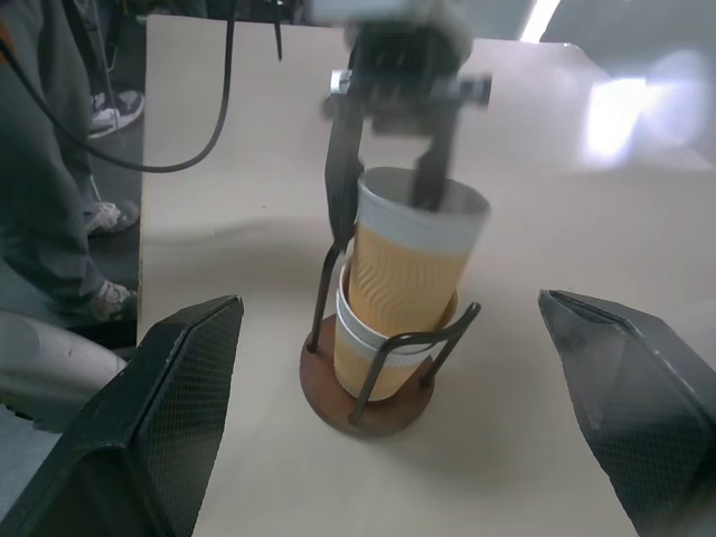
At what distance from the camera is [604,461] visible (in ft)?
0.25

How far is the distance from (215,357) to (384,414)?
0.820 ft

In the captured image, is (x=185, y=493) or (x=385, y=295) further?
(x=385, y=295)

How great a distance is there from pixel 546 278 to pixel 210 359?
0.41m

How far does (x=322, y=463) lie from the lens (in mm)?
292

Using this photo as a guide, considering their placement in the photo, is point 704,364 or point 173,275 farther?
point 173,275

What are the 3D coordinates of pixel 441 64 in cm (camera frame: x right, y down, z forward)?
(3.9, -9.0, 19.3)

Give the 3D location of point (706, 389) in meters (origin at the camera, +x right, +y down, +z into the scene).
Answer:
(0.050, 0.017, 0.062)

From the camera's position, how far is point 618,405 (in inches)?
2.92

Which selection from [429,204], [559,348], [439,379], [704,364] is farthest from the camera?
[439,379]

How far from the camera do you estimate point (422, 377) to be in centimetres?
32.6

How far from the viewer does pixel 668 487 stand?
64 millimetres

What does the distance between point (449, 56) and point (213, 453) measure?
0.601 feet

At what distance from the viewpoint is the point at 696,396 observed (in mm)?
61

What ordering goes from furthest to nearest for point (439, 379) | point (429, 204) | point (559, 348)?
point (439, 379) → point (429, 204) → point (559, 348)

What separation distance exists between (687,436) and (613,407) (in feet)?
0.05

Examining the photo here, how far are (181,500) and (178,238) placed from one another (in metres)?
0.36

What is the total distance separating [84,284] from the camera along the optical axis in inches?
37.02

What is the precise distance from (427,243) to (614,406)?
13.6 centimetres

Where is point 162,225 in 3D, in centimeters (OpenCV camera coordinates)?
(-17.2, -3.9, 39.9)

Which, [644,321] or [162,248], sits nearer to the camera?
[644,321]

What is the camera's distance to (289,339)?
1.136 ft

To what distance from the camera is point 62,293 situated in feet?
3.05
